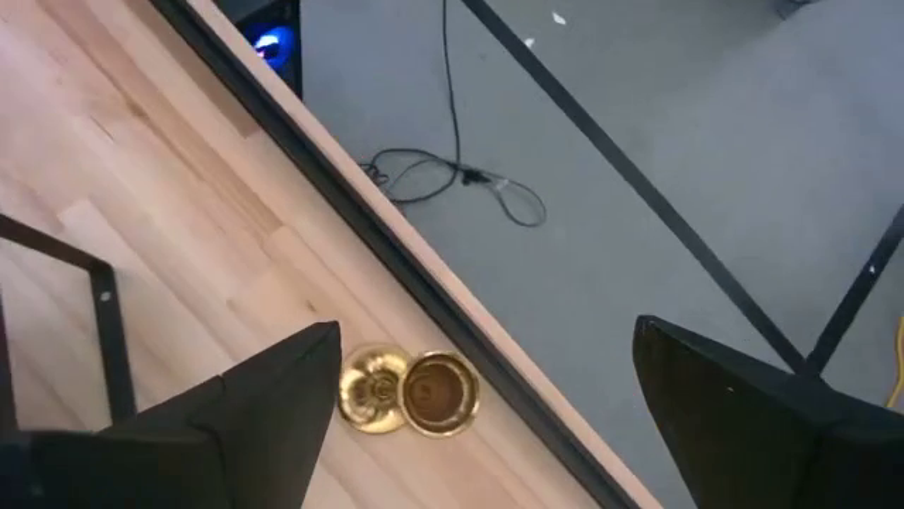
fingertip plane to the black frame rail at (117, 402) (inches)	6.2
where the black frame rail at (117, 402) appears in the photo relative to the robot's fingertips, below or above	below
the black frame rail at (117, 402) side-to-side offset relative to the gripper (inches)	left: 9.2
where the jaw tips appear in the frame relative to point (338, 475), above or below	above
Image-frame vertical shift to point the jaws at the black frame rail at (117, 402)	down
